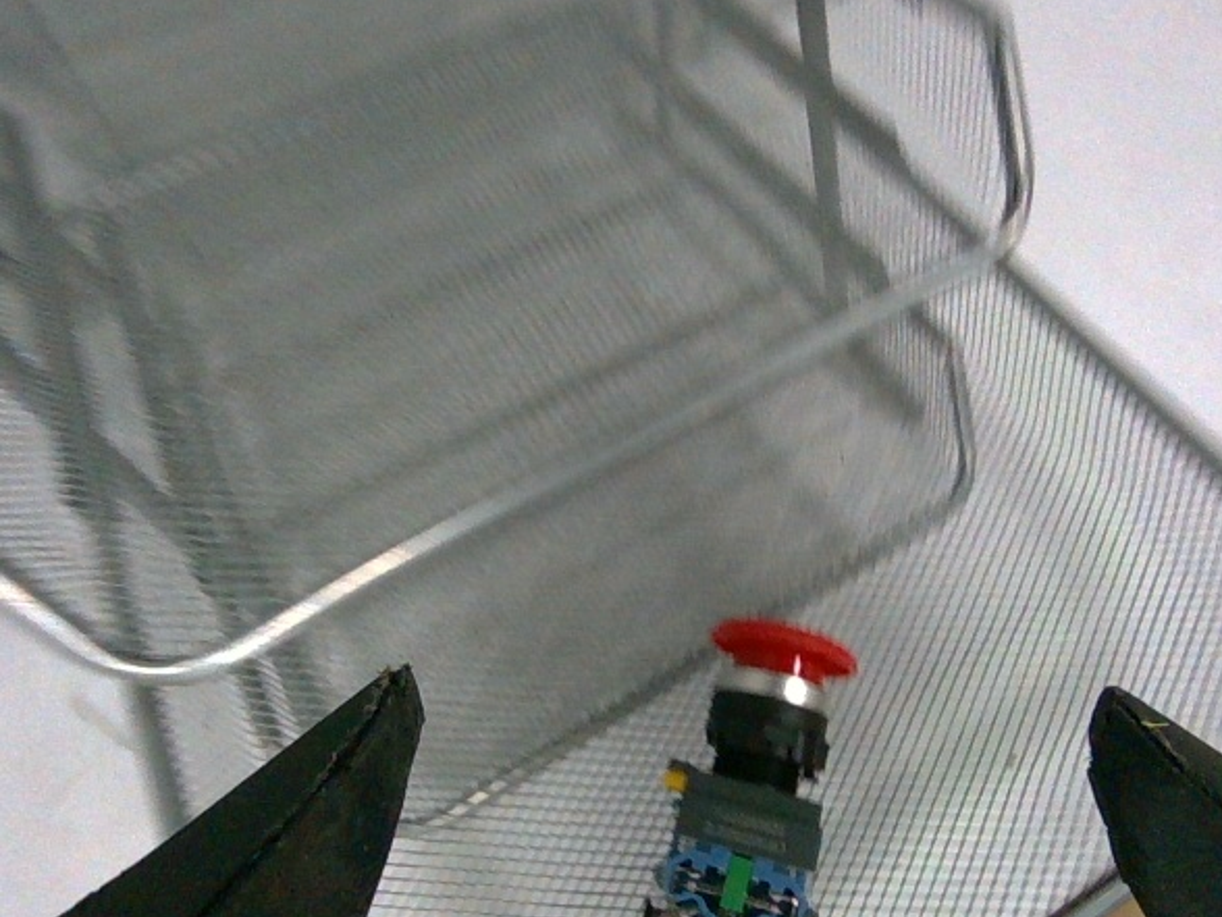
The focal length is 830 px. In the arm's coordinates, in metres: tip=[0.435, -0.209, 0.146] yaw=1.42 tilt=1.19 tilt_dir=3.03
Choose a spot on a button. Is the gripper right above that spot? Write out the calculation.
Button: at (759, 828)
Spot straight below the gripper: (732, 909)
Gap right in the image ~ 0.007 m
Gap up in the image ~ 0.017 m
Image right, in the arm's axes = (cos(yaw), sin(yaw)) = (cos(1.42), sin(1.42)) = (0.150, 0.989)
Image up, in the arm's axes = (-sin(yaw), cos(yaw)) = (-0.989, 0.150)
Move = gap right * image right + gap up * image up = 0.007 * (0.150, 0.989) + 0.017 * (-0.989, 0.150) = (-0.016, 0.009) m
Target = tip + move = (0.435, -0.209) + (-0.016, 0.009) = (0.419, -0.200) m
Distance to move = sqrt((-0.016)**2 + 0.009**2) = 0.018 m
Lined up (within 0.02 m)? 0.018 < 0.02, so yes
